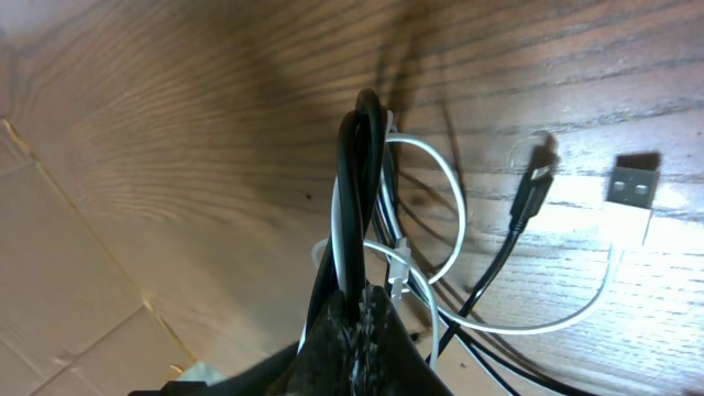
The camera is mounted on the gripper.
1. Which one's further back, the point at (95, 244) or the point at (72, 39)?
Between the point at (72, 39) and the point at (95, 244), the one that lies farther from the camera is the point at (95, 244).
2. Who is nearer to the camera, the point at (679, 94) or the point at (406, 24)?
Measured from the camera, the closer of the point at (679, 94) and the point at (406, 24) is the point at (679, 94).
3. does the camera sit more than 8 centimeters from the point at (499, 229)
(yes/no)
yes
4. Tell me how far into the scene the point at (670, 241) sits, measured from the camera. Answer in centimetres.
The distance between the lens and the point at (670, 241) is 12.7 centimeters.
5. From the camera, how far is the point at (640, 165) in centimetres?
From the lens, the point at (640, 165) is about 12.0 centimeters away.
